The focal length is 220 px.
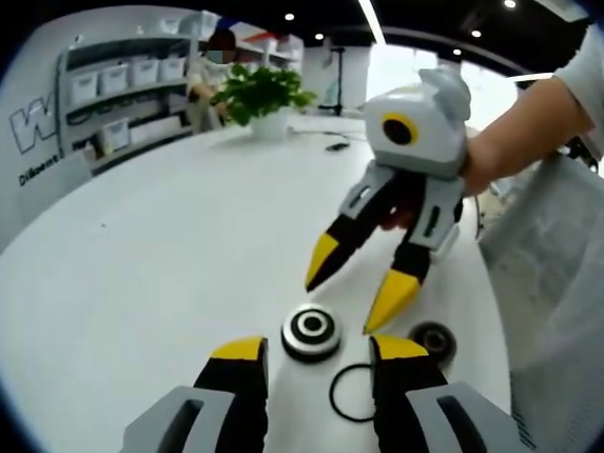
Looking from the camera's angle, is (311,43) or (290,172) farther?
(311,43)

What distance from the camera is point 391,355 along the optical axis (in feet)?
0.250

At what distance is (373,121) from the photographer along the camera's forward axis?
0.145 m

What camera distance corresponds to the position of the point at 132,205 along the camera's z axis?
35.5 cm

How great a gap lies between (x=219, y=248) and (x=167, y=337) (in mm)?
124

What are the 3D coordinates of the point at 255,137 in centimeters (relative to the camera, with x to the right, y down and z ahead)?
(-18.0, -34.1, 79.9)

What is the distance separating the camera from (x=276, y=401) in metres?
0.111

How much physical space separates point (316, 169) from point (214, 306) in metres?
0.381

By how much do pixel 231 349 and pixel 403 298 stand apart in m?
0.103

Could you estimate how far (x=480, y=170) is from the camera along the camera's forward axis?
0.158 meters

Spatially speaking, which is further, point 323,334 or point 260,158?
point 260,158

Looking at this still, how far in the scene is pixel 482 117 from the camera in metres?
3.301

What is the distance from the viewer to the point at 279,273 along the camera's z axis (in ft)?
0.705

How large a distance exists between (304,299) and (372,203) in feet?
0.332

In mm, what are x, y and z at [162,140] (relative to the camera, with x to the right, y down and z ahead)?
(-1550, -955, 2004)

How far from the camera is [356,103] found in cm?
434.6

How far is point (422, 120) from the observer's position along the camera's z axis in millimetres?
120

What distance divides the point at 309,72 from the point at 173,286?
522.5 cm

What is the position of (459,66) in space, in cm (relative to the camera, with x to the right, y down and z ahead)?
(337.8, -362.1, 306.8)

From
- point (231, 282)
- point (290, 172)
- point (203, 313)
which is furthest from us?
point (290, 172)

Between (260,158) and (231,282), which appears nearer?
(231,282)

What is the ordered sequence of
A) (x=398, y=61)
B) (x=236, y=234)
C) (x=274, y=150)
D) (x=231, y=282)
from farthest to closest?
(x=398, y=61) > (x=274, y=150) > (x=236, y=234) > (x=231, y=282)

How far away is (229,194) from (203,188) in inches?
2.88
